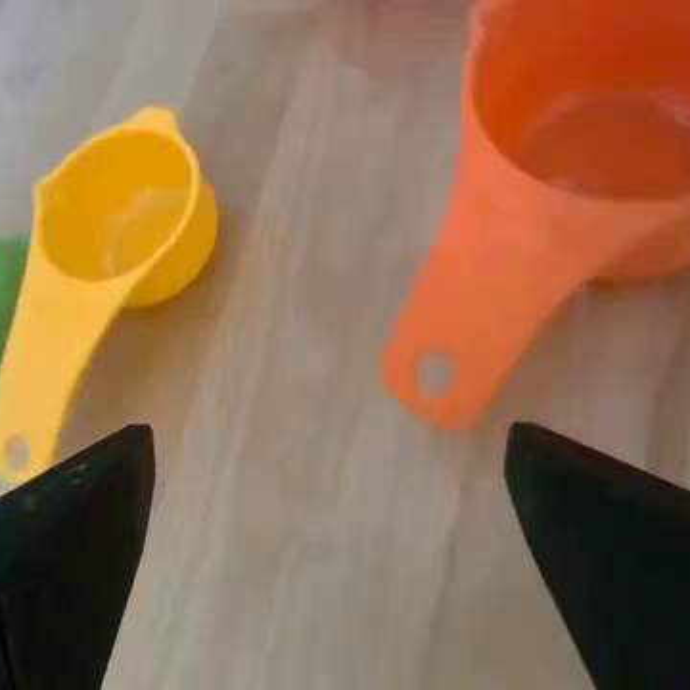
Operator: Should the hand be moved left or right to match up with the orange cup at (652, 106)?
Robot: right
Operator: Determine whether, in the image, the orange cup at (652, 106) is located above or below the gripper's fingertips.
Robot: above
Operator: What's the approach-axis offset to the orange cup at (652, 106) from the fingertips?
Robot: around 0.112 m
